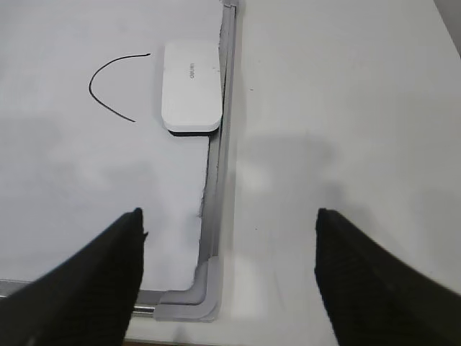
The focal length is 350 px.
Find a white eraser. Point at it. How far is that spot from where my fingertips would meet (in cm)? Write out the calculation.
Where the fingertips would meet: pixel (228, 233), depth ≈ 12.1 cm
White eraser: pixel (191, 90), depth ≈ 36.9 cm
Ahead = object depth − fingertip depth = 36.9 − 12.1 = 24.8 cm
Right of the fingertips ≈ -4.2 cm
Down from the fingertips ≈ -9.8 cm
Total distance = √(ahead² + right² + down²) = √(24.8² + (-4.2)² + (-9.8)²) = 27.0 cm
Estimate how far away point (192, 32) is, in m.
0.463
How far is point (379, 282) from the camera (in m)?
0.077
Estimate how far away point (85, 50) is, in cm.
42.9
